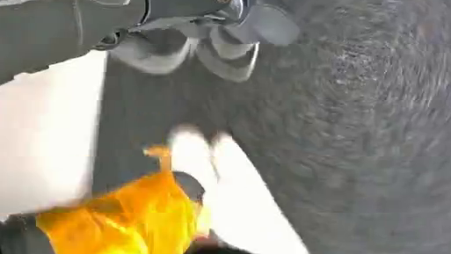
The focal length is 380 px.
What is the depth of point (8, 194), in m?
0.92
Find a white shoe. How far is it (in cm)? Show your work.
Location: (250, 224)
Edge pixels: (215, 232), (271, 196)
Size in the image = √((271 - 215)² + (232 - 196)²) = 67 px
True size ≈ 11.8 cm
Depth = focal length · true size / size in the image = 380 · 11.8 / 67 = 66.9 cm
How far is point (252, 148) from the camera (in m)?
0.75
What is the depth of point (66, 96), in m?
0.96
